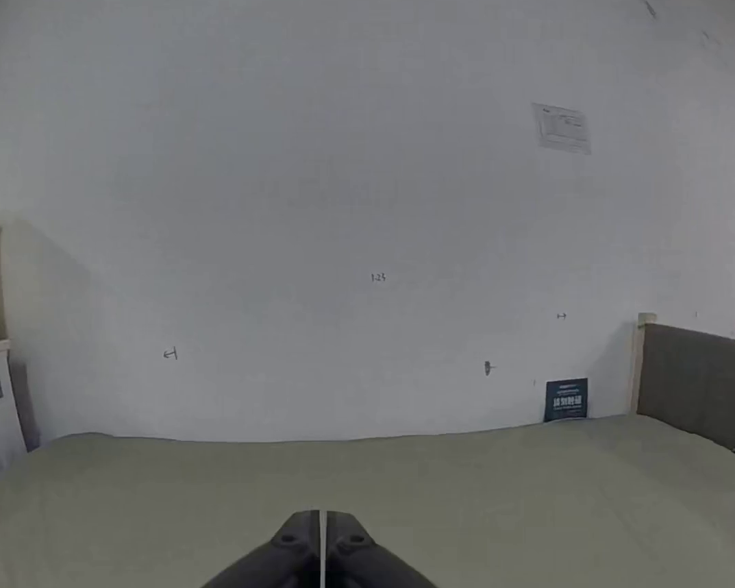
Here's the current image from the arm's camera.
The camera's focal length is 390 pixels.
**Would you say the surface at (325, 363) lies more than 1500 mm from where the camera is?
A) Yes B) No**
B

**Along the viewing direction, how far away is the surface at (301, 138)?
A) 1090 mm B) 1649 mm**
A

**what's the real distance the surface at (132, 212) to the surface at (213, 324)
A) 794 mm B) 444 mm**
B

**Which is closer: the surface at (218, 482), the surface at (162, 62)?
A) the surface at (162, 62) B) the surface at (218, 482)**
B

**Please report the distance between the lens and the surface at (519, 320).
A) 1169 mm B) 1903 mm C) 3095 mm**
A

